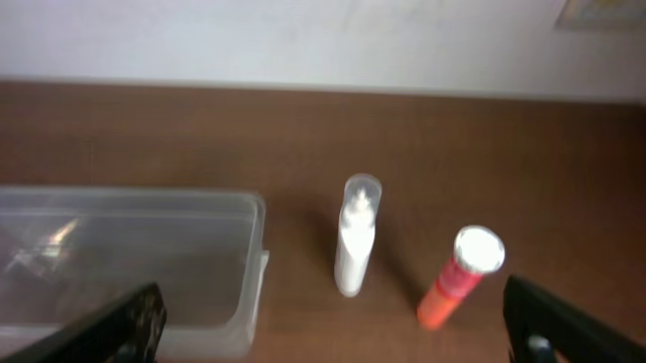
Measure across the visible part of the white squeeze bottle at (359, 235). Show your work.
Physical size ≈ 3.0 cm
Edges: (339, 233), (374, 238)
Size in pixels = sqrt((374 - 339)^2 + (238 - 233)^2) = 35 px
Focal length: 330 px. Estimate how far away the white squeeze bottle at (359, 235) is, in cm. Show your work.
Distance from the camera = focal length * physical size / size in pixels = 330 * 3.0 / 35 = 28.3 cm
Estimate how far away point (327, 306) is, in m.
0.340
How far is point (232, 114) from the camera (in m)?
0.556
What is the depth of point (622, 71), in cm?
54.3
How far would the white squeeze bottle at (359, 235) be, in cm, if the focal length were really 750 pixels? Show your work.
Distance from the camera = focal length * physical size / size in pixels = 750 * 3.0 / 35 = 64.3 cm
